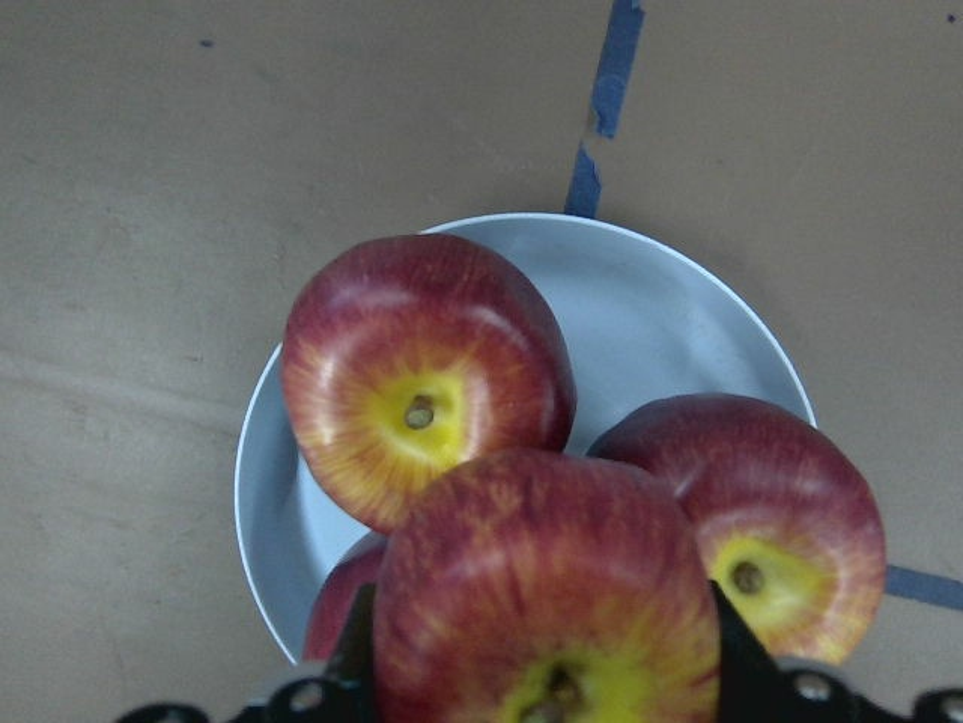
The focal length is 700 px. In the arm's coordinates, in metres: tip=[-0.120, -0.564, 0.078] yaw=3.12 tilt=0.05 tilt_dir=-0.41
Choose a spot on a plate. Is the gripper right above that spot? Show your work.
Plate: pixel (653, 327)
Spot straight below the gripper: (532, 516)
Gap right in the image ≈ 0.038 m
Gap up in the image ≈ 0.063 m
Image right, in the arm's axes = (cos(yaw), sin(yaw)) = (cos(3.12), sin(3.12)) = (-1.000, 0.022)
Image up, in the arm's axes = (-sin(yaw), cos(yaw)) = (-0.022, -1.000)
Move = gap right × image right + gap up × image up = 0.038 × (-1.000, 0.022) + 0.063 × (-0.022, -1.000) = (-0.039, -0.062) m
New position = tip + move = (-0.120, -0.564) + (-0.039, -0.062) = (-0.159, -0.626) m
Length of the move = √((-0.039)² + (-0.062)²) = 0.073 m
Lined up (within 0.02 m)? 0.073 ≥ 0.02, so no
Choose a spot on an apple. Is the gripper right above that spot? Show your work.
Apple: pixel (543, 595)
Spot straight below the gripper: (532, 516)
Gap right in the image ≈ 0.000 m
Gap up in the image ≈ 0.024 m, after correcting for the viewing angle (in raw pixels, the point is below the landing spot)
Image right, in the arm's axes = (cos(yaw), sin(yaw)) = (cos(3.12), sin(3.12)) = (-1.000, 0.022)
Image up, in the arm's axes = (-sin(yaw), cos(yaw)) = (-0.022, -1.000)
Move = gap right × image right + gap up × image up = 0.000 × (-1.000, 0.022) + 0.024 × (-0.022, -1.000) = (-0.001, -0.024) m
New position = tip + move = (-0.120, -0.564) + (-0.001, -0.024) = (-0.121, -0.588) m
Length of the move = √((-0.001)² + (-0.024)²) = 0.024 m
Lined up (within 0.02 m)? 0.024 ≥ 0.02, so no
